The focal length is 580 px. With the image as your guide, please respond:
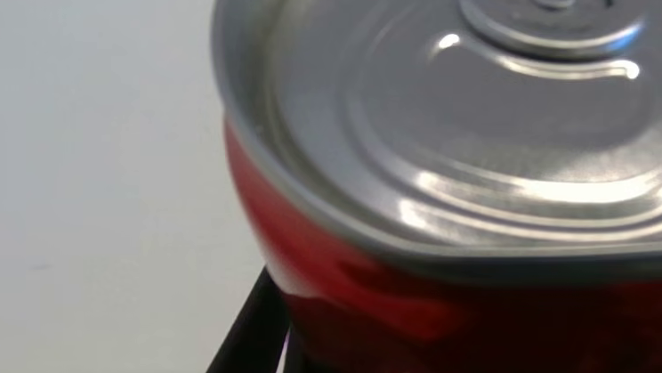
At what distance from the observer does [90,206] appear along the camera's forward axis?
0.801 ft

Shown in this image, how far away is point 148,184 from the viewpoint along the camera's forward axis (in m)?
0.25

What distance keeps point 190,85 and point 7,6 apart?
11.8 cm

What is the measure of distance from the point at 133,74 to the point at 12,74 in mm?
56

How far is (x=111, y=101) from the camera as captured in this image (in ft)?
0.92

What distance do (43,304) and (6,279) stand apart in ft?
0.06

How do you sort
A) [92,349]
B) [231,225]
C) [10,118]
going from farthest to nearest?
[10,118] → [231,225] → [92,349]

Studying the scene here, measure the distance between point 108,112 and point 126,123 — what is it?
0.038ft

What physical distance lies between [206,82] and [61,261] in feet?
0.34

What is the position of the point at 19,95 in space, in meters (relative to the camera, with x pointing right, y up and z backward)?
(-0.139, 0.040, -0.287)

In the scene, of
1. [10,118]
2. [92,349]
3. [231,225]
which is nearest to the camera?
[92,349]

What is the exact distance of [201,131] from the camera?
10.41 inches

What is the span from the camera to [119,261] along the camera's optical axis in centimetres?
22.7

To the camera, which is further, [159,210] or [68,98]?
[68,98]

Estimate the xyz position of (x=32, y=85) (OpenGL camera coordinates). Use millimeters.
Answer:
(-135, 46, -291)

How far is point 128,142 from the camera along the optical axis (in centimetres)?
26.4

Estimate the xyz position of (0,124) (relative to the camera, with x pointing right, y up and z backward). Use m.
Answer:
(-0.142, 0.026, -0.277)

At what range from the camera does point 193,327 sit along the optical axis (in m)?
0.21

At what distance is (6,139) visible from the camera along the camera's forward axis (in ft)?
0.89

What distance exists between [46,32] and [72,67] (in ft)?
0.10

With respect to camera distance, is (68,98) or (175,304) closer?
(175,304)

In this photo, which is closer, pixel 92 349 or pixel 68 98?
pixel 92 349

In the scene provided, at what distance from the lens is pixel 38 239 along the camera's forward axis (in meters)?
0.24
